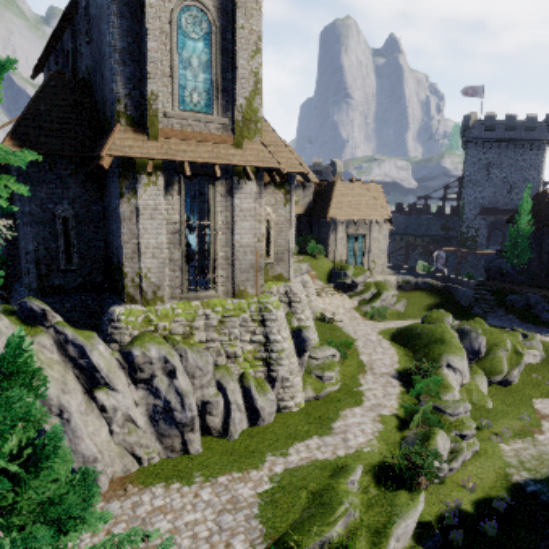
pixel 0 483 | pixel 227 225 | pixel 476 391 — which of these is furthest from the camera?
pixel 476 391

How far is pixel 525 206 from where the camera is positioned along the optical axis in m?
48.6

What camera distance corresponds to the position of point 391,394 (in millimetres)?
25329

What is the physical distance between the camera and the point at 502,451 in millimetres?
23233

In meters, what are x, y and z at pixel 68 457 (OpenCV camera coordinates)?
(-4.44, 4.06, 11.75)

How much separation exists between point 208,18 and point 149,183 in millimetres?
6686

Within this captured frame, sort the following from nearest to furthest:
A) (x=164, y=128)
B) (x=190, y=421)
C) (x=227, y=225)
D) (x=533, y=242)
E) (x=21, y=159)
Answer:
1. (x=21, y=159)
2. (x=190, y=421)
3. (x=164, y=128)
4. (x=227, y=225)
5. (x=533, y=242)

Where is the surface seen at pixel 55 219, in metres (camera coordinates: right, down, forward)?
(-8.60, -2.07, 22.53)

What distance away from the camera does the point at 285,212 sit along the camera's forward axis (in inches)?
1071

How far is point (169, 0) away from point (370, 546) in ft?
65.2

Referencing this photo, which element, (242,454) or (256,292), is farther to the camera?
(256,292)

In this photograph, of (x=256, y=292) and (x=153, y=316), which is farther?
(x=256, y=292)

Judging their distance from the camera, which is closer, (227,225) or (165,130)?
(165,130)

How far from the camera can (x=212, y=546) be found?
590 inches

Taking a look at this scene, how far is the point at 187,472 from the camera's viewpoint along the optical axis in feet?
61.0

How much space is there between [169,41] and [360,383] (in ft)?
57.1

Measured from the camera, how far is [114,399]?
19102 mm

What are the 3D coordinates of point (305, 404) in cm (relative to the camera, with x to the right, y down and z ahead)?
(152, 622, 2418)

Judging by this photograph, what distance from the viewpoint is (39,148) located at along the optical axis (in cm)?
2171

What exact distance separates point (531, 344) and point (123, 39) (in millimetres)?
31457

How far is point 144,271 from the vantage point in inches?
835

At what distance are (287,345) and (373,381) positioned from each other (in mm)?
6100

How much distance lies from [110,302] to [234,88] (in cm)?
992
